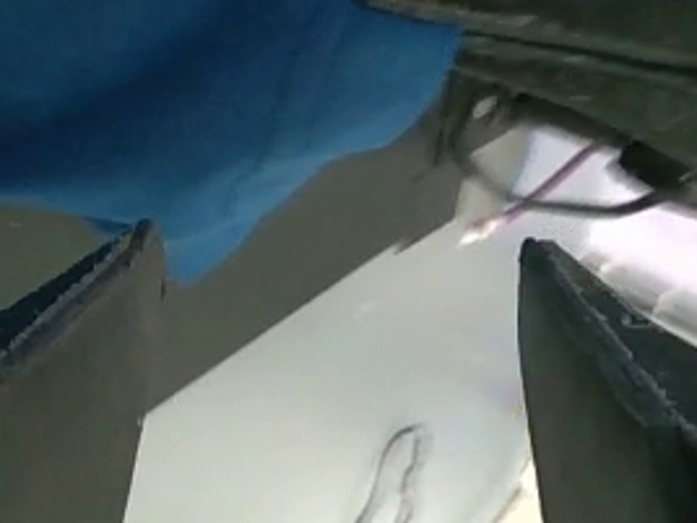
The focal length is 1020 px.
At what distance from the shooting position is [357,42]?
16.8 centimetres

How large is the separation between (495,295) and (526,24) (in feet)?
1.798

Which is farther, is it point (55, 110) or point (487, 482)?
point (487, 482)

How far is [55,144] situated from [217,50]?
0.032 meters

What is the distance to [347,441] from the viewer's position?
562mm

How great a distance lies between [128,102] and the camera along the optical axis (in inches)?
6.84

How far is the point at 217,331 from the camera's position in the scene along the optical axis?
39.0 centimetres

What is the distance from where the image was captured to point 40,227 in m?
0.284

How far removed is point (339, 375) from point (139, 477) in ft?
0.486

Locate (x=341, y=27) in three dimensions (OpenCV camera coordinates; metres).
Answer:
(-0.001, -0.039, 0.168)

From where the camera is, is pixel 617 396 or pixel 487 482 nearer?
pixel 617 396

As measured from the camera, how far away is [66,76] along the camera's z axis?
17.1 centimetres

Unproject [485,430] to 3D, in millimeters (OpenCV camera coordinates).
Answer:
(108, 132, 824)

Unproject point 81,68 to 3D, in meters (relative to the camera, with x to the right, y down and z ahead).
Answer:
(-0.045, -0.033, 0.171)

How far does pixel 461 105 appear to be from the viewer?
19.75 inches

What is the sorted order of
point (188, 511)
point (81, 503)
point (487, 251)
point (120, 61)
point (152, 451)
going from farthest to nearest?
1. point (487, 251)
2. point (188, 511)
3. point (152, 451)
4. point (120, 61)
5. point (81, 503)

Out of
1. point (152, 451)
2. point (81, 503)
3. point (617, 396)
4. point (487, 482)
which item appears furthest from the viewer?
point (487, 482)

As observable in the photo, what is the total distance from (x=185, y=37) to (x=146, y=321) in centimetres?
5.4

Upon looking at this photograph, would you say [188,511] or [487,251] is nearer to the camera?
[188,511]

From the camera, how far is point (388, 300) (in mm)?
532

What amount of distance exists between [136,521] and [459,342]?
31.0cm

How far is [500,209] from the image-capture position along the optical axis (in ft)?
2.023
